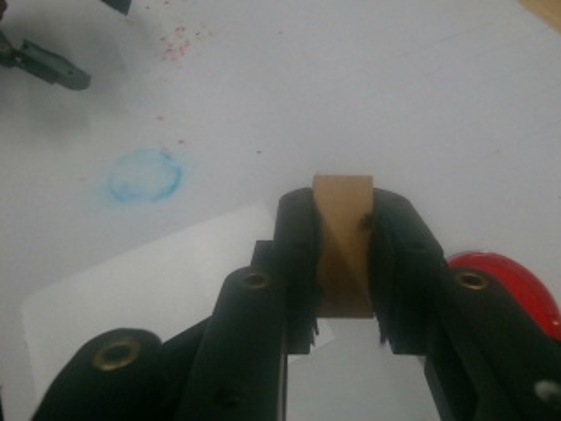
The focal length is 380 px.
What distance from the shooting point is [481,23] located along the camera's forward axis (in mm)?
346

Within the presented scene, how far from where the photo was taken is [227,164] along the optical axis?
272 mm

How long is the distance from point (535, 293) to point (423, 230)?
0.17 meters

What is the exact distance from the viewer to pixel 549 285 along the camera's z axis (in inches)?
8.72

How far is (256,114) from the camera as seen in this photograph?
29.4 centimetres

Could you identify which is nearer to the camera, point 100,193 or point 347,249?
point 347,249

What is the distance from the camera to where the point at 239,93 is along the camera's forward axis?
12.02 inches

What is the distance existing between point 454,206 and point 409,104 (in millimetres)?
95

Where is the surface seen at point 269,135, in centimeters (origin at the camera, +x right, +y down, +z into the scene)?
(-0.8, -5.5, 28.3)

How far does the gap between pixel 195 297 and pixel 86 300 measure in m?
0.06

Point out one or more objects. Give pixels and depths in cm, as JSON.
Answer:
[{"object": "round red disc", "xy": [528, 293], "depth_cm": 20.6}, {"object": "small tan wooden block", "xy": [342, 241], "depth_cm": 9.7}]

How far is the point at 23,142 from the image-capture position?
286 millimetres

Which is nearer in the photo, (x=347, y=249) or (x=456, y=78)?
(x=347, y=249)

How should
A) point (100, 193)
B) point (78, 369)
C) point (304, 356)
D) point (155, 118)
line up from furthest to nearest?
point (155, 118) > point (100, 193) > point (304, 356) > point (78, 369)

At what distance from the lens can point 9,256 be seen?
0.794 ft

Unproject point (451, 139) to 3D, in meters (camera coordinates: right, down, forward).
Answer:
(0.129, -0.054, 0.279)

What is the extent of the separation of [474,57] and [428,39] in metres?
0.04

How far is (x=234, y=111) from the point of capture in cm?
29.6
